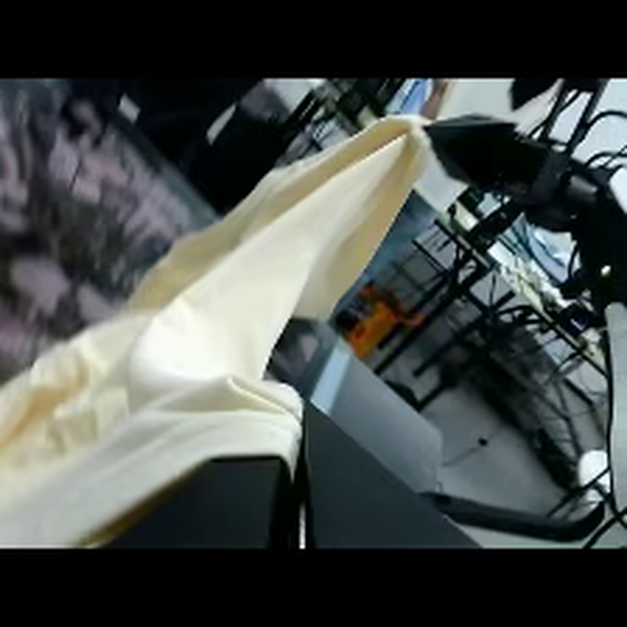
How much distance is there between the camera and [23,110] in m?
1.094

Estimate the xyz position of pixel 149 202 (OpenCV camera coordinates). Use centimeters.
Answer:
(-24.7, -21.1, 116.9)

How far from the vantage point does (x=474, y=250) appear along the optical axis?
8.945 ft

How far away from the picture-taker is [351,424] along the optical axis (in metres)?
1.156

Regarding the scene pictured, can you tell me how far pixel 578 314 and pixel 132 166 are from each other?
2.255 meters

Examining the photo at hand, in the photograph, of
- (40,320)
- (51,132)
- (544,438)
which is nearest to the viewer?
(40,320)

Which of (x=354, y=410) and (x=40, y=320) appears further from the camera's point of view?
(x=354, y=410)

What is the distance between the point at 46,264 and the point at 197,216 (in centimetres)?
40.8

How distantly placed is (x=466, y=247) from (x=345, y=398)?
1.688 metres

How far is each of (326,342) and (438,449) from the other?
0.301 metres

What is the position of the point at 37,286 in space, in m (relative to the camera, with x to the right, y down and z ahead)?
(-0.320, -0.047, 0.847)

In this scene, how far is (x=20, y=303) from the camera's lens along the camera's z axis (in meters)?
0.808

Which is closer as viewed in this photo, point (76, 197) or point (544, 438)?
point (76, 197)

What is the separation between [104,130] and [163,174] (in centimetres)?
13.1

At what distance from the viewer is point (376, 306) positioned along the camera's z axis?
3.220 m

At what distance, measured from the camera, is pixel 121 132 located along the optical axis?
1.275m

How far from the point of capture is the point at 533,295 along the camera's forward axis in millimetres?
2837

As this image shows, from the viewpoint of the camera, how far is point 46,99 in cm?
116.8

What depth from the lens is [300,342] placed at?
1226 millimetres

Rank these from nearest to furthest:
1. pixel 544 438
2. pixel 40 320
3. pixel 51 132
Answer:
pixel 40 320, pixel 51 132, pixel 544 438

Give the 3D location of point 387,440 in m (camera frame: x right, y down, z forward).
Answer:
(0.171, 0.208, 1.202)

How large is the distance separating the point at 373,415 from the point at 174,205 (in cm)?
52.6
